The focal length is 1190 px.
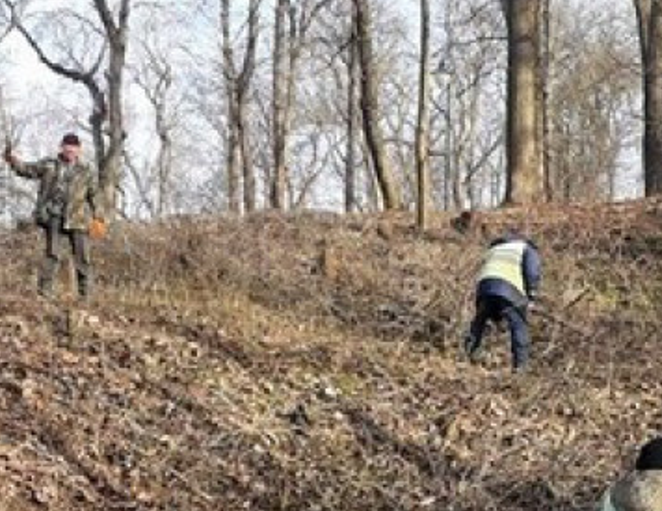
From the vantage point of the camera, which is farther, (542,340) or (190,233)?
(190,233)

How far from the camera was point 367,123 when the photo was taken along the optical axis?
19699 millimetres

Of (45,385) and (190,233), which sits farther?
(190,233)

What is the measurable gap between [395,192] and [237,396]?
11.0m

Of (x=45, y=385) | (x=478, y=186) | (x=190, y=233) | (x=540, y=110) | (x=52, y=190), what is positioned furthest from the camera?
(x=478, y=186)

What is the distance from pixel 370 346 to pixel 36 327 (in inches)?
128

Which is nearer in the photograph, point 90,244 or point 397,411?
point 397,411

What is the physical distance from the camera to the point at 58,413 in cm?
884

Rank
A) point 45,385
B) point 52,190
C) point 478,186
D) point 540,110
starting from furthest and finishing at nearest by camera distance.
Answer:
point 478,186
point 540,110
point 52,190
point 45,385

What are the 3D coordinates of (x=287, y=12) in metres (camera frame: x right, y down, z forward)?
(-0.93, -5.13, 25.85)

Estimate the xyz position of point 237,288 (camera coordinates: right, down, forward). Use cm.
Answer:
(-107, 39, 1362)

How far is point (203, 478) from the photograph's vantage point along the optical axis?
8.49 m

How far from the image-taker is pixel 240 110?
26.8 m

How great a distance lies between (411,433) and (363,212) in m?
10.1

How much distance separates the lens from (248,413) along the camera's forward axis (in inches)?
370

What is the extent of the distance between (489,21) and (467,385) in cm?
1709

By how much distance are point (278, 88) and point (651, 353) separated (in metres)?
14.7

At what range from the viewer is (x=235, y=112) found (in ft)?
88.3

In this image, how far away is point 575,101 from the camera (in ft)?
136

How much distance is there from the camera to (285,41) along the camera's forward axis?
2546 centimetres

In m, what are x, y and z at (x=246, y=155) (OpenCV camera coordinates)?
(-1.83, -2.15, 26.05)

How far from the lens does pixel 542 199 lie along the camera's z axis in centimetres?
2006

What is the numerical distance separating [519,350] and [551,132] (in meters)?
30.0
